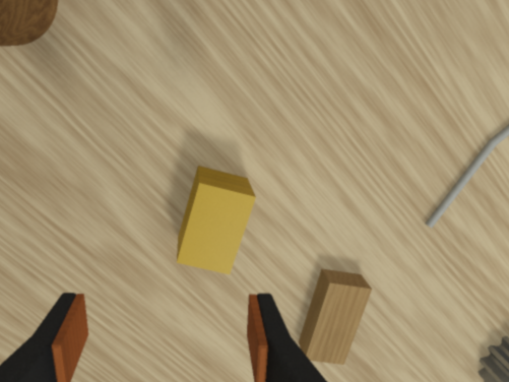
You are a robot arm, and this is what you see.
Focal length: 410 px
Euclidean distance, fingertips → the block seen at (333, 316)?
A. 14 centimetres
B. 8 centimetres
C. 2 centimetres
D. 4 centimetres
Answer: A
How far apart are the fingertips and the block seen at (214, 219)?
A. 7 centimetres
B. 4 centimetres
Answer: A
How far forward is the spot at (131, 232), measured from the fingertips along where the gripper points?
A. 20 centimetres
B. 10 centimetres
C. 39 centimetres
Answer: B
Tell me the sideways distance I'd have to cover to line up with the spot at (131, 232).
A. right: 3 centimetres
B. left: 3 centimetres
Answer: B
